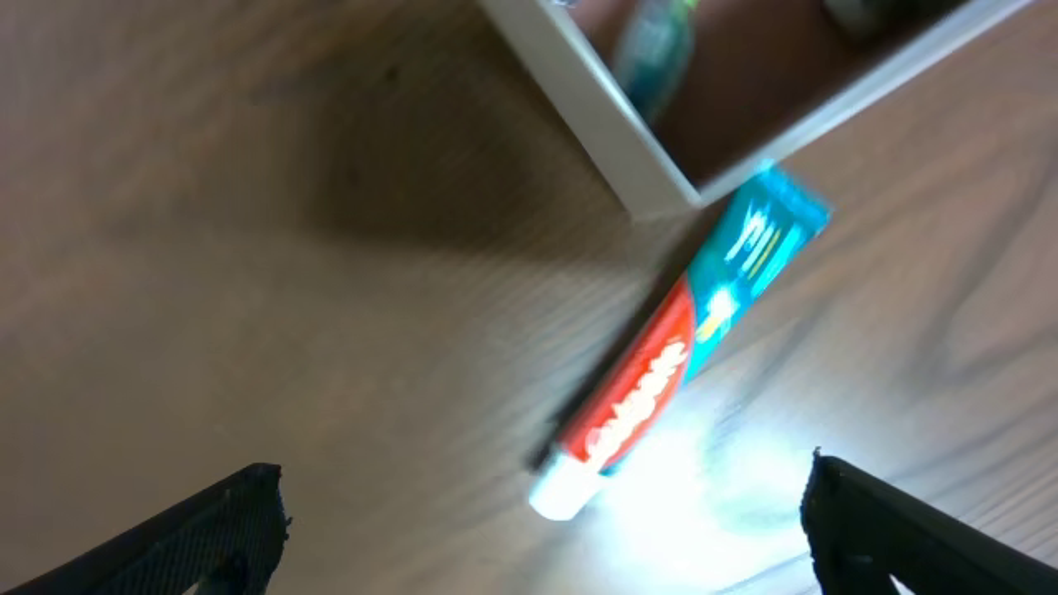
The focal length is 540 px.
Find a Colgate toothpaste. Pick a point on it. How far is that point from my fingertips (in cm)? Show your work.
Where the fingertips would meet: at (527, 488), depth ≈ 9.5 cm
Colgate toothpaste: at (777, 215), depth ≈ 18.3 cm
Ahead = object depth - fingertip depth = 18.3 - 9.5 = 8.8 cm
Right of the fingertips ≈ 8.5 cm
Down from the fingertips ≈ -6.2 cm
Straight-line distance = sqrt(ahead^2 + right^2 + down^2) = sqrt(8.8^2 + 8.5^2 + (-6.2)^2) = 13.7 cm
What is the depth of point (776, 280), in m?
0.195
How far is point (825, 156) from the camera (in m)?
0.190
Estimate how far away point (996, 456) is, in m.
0.198
